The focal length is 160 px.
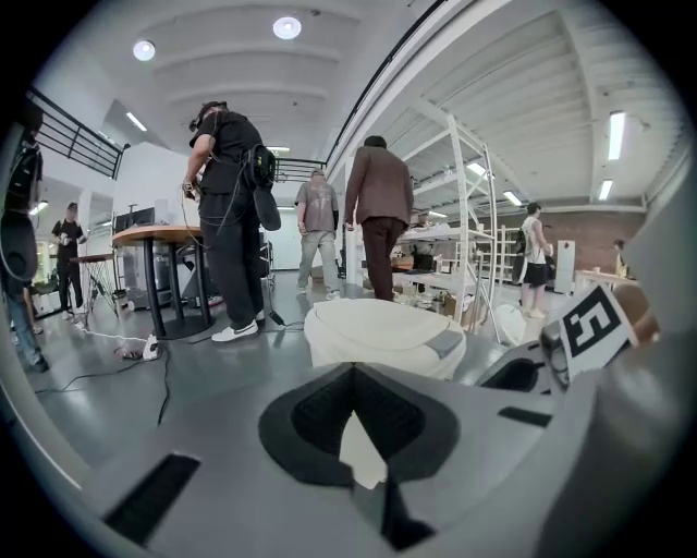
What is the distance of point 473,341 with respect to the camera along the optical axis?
0.866m

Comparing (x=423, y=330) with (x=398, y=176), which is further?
(x=398, y=176)

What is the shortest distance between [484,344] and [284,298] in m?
2.080

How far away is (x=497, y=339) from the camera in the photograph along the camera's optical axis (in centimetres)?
108.5

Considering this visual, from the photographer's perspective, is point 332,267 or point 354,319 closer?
point 354,319

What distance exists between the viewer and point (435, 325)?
0.243m

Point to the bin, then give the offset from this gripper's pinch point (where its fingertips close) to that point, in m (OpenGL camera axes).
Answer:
[377, 334], offset (0.031, -0.023, -0.115)

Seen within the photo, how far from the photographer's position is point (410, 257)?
90.57 inches

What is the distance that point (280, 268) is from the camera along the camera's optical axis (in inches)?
213.96

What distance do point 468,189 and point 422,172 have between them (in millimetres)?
913

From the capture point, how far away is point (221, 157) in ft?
2.219

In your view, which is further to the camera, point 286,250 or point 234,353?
point 286,250

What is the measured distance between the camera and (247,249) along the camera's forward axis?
1.035 m

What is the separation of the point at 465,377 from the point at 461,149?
187.3cm

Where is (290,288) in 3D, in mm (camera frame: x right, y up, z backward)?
(-1012, -133, -2681)

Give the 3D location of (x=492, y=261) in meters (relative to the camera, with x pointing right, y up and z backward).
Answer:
(1.364, 0.186, -1.277)

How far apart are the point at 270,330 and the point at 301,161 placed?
215.67 inches

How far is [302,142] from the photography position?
5484mm
